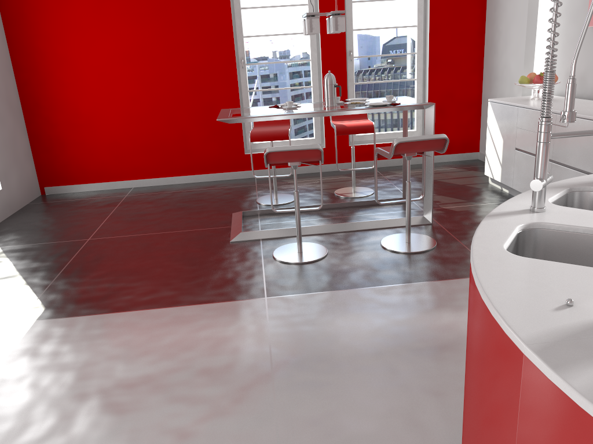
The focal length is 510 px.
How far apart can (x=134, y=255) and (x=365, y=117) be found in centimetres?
274

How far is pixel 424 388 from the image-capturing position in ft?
7.41

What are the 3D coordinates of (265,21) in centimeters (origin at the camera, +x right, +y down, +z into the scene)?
(-36, -235, 599)

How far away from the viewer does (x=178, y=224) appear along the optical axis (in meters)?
4.75

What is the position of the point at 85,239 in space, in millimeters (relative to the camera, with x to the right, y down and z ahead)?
(-1852, 155, 4507)

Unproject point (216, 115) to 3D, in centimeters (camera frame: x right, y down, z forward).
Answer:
(-96, -128, 614)

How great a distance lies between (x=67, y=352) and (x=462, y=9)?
5588 millimetres

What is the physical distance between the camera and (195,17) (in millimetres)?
5791

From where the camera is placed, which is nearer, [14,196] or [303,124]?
[14,196]

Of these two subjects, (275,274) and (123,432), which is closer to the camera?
(123,432)

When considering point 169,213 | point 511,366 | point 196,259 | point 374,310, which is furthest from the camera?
point 169,213

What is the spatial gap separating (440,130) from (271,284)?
398cm

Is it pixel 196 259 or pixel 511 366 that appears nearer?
pixel 511 366

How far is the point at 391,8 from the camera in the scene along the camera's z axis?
6079 millimetres

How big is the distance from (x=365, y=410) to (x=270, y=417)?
400 millimetres

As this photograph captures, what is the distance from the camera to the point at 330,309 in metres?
3.01

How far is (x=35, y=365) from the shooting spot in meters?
2.63

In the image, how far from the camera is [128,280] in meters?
3.60

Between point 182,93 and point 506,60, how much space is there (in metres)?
3.70

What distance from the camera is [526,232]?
64.1 inches

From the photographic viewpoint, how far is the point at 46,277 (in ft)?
12.3

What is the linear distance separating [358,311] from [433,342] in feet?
1.63

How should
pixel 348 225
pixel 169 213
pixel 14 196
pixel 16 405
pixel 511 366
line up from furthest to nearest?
pixel 14 196
pixel 169 213
pixel 348 225
pixel 16 405
pixel 511 366
